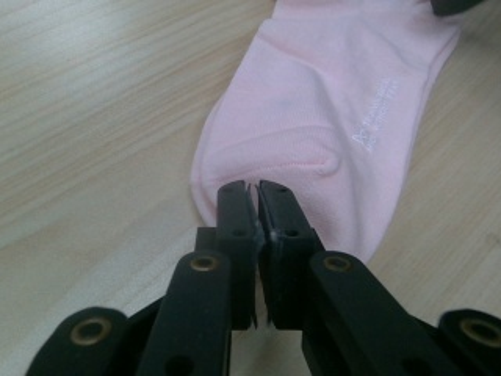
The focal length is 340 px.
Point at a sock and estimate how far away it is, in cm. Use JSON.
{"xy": [310, 129], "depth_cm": 12.8}
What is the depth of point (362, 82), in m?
0.16
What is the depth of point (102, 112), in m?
0.14
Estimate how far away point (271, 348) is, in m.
0.11
